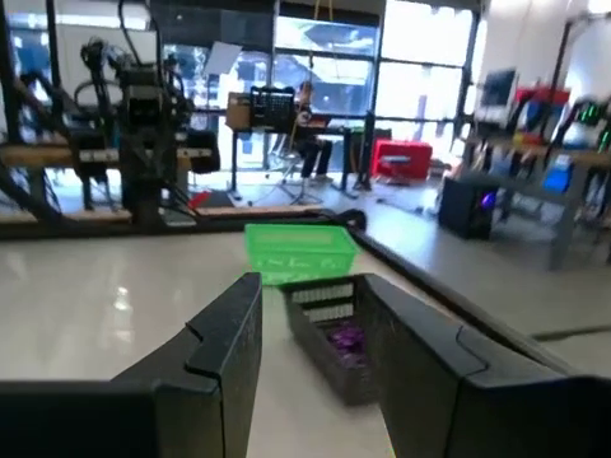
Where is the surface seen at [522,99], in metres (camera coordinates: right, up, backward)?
(1.744, 1.043, -3.412)

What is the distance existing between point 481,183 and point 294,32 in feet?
7.86

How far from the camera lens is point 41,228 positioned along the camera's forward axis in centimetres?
64.5

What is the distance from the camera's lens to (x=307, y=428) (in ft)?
1.05

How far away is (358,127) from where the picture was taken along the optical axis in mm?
4715

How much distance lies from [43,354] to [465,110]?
15.248ft

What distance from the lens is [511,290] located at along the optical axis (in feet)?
8.64

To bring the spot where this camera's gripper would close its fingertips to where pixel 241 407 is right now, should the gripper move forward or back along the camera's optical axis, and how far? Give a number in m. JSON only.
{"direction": "back", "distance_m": 0.036}

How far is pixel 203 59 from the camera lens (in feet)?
13.03

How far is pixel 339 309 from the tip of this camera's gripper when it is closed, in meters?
0.37

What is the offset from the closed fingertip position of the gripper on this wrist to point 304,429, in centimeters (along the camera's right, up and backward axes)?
(-0.5, -13.7, -21.0)

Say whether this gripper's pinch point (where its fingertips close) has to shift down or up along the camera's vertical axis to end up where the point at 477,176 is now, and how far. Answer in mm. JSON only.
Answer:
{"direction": "up", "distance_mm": 478}

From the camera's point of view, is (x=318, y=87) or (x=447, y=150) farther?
(x=447, y=150)

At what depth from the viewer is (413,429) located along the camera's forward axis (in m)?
0.08

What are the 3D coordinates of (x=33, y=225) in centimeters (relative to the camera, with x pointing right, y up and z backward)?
(-44.2, 0.5, -64.2)

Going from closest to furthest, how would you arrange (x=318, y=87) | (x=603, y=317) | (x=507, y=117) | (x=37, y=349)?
(x=37, y=349) → (x=603, y=317) → (x=507, y=117) → (x=318, y=87)

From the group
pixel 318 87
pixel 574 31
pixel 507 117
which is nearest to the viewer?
pixel 574 31

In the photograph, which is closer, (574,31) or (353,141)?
(574,31)

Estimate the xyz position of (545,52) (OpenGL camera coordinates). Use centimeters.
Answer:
(196.8, 145.2, -348.2)

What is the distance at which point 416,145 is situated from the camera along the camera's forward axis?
194.97 inches

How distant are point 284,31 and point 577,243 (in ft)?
10.68

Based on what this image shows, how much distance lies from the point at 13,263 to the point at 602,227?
142.69 inches

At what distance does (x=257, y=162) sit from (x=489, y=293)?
2.54 metres

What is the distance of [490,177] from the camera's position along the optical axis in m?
3.59

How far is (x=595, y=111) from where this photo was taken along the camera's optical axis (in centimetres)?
280.1

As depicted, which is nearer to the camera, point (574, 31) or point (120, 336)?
point (120, 336)

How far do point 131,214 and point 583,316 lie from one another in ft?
8.33
